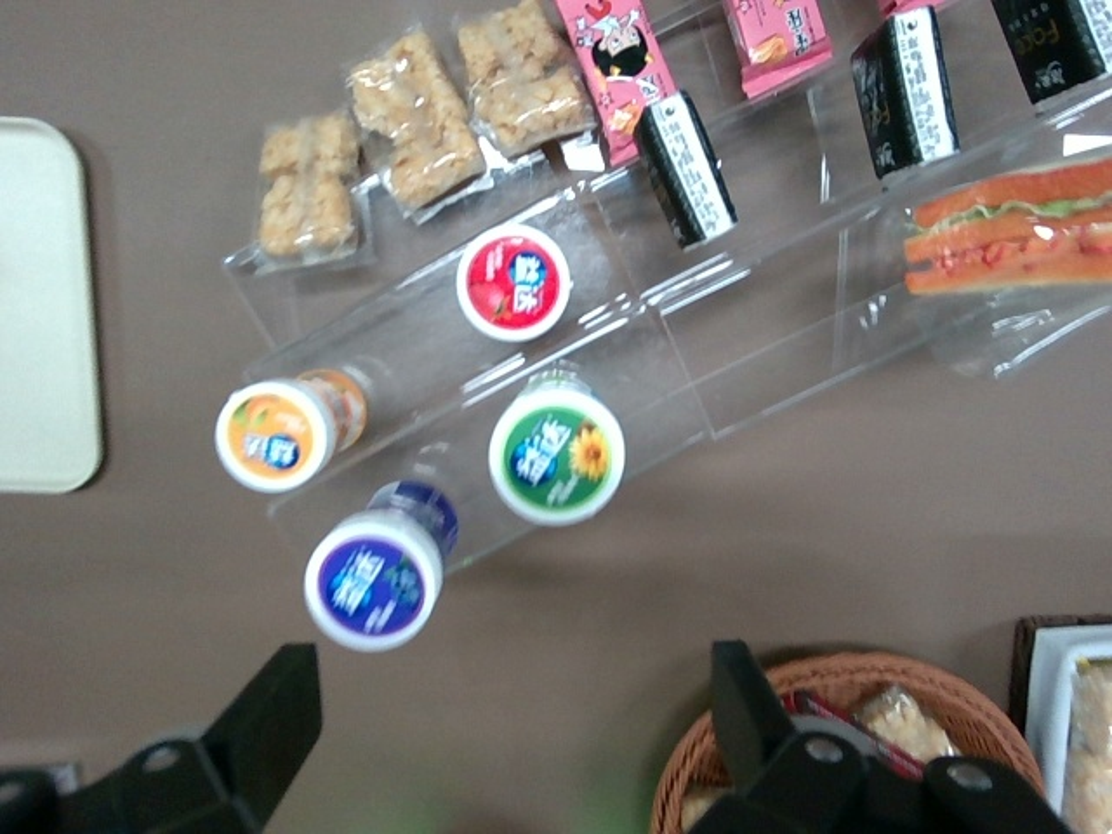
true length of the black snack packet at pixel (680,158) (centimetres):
7.3
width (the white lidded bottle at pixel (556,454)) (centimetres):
5.7
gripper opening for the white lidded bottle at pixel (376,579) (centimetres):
5.1
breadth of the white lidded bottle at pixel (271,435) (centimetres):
5.2
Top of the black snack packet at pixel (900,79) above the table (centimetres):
14.5
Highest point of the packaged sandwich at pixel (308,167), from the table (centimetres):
5.8
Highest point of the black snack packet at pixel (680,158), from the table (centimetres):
14.5
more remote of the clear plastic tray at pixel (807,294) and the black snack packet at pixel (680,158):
clear plastic tray
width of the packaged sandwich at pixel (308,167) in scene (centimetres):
5.8
